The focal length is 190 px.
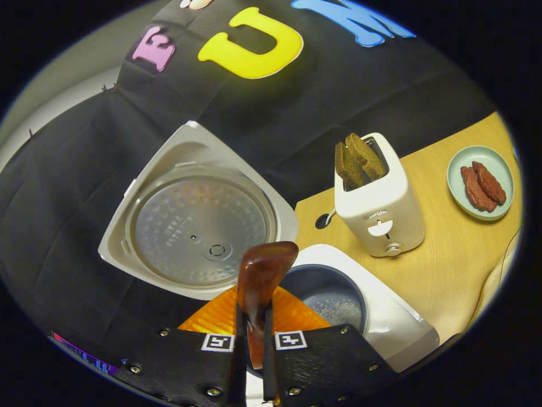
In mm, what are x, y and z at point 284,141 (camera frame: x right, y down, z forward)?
(52, -247, 602)

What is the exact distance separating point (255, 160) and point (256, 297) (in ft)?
2.171

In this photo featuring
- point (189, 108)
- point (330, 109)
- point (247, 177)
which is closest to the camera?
point (247, 177)

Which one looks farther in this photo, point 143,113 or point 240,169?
point 143,113

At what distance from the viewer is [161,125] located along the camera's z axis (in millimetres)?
699

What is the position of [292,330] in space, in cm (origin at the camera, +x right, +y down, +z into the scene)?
(1.4, 7.5, 7.3)

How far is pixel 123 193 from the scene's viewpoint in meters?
0.699

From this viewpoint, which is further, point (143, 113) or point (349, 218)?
point (143, 113)

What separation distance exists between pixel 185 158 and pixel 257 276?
14.5 centimetres

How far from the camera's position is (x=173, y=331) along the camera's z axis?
0.055 m

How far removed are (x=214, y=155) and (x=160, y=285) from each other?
21.2cm

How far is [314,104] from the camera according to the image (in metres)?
0.473

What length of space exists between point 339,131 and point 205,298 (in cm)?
60.5

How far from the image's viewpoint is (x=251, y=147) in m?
0.654

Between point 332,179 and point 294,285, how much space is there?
0.499 metres

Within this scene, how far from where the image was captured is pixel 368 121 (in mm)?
442

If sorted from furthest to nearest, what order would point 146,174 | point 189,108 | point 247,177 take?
point 189,108 → point 247,177 → point 146,174

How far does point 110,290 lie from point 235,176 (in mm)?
844

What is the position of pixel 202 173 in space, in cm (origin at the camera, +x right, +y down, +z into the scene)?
(-7.0, -3.5, 17.4)

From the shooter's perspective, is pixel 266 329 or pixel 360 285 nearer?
pixel 266 329

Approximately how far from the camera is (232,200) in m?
0.197

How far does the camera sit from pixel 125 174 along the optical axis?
738 mm

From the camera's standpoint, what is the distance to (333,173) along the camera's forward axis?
63.5cm
